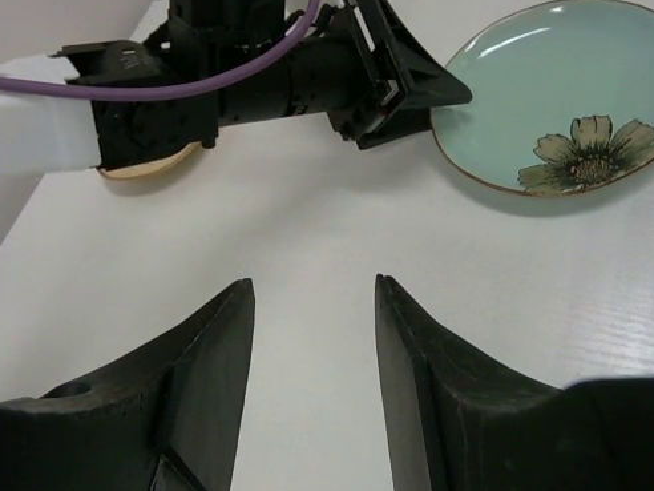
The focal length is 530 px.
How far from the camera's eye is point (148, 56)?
330 mm

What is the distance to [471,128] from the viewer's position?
44.8 cm

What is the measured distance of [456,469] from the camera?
54 millimetres

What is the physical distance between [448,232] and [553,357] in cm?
12.3

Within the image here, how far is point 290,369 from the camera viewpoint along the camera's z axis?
0.43m

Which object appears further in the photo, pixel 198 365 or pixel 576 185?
pixel 576 185

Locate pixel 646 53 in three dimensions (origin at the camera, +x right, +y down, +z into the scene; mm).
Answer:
(256, -153, 408)

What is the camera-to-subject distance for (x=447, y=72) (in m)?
0.42

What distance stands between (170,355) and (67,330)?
545 mm

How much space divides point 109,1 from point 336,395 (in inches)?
28.56

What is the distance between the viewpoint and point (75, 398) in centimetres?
6.8

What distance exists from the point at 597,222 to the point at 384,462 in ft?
0.73

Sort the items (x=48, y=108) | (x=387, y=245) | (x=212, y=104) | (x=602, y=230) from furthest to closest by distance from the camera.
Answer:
(x=387, y=245) → (x=602, y=230) → (x=212, y=104) → (x=48, y=108)

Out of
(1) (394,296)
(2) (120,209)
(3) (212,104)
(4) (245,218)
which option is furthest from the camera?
(2) (120,209)

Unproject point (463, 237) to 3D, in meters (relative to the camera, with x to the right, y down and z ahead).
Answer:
(0.107, -0.006, 0.412)

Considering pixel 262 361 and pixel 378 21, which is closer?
pixel 378 21

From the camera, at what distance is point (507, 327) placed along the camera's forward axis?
1.202ft

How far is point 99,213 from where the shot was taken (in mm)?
637

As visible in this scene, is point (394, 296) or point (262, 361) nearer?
point (394, 296)

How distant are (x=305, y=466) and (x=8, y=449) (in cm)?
37.3

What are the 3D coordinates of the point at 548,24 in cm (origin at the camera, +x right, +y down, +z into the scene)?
(20.1, -20.1, 46.4)

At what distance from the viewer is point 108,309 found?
0.55m
